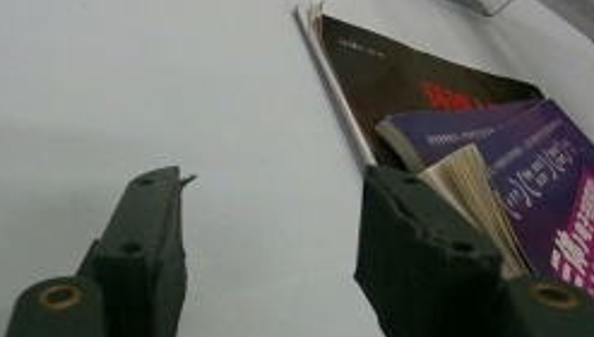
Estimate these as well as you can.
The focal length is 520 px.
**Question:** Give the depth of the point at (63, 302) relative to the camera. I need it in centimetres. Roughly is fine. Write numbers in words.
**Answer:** Six centimetres.

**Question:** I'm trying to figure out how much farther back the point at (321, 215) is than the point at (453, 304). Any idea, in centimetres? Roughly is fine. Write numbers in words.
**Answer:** Eleven centimetres.

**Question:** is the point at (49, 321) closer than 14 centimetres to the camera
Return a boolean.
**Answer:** True

